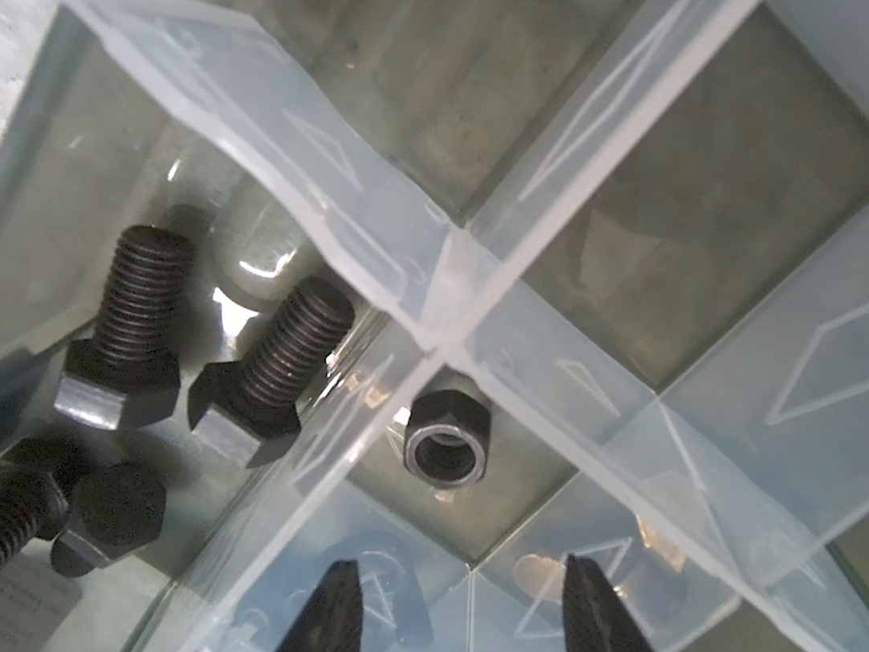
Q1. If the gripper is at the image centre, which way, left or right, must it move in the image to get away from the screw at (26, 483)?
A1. right

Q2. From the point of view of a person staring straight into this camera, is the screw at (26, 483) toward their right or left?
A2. right

